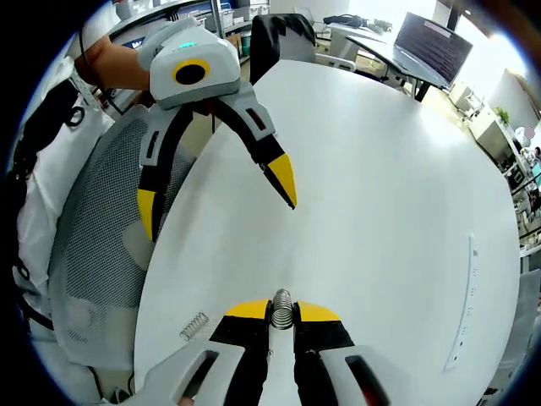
farther one between the surface at [175, 230] and the surface at [339, 145]: The surface at [339, 145].
farther one between the surface at [338, 313] and the surface at [275, 171]: The surface at [338, 313].
farther one between the surface at [414, 137] and the surface at [188, 306]: The surface at [414, 137].
range to the surface at [178, 168]: 0.27 metres.
dist the surface at [178, 168] to the surface at [175, 230]: 0.11 metres.
line length the surface at [275, 171] to the surface at [188, 306]: 0.20 metres.
